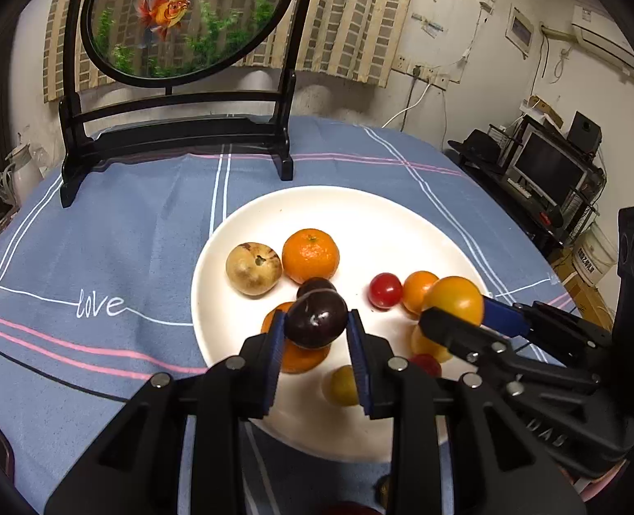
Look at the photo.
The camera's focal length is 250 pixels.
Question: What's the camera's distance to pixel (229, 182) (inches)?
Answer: 11.8

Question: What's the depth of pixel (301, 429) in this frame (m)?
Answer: 0.117

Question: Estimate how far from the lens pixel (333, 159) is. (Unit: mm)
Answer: 383

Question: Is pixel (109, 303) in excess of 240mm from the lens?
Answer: no

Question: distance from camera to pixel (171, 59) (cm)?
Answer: 21.2

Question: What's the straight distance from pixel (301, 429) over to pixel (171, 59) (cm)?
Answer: 41.1

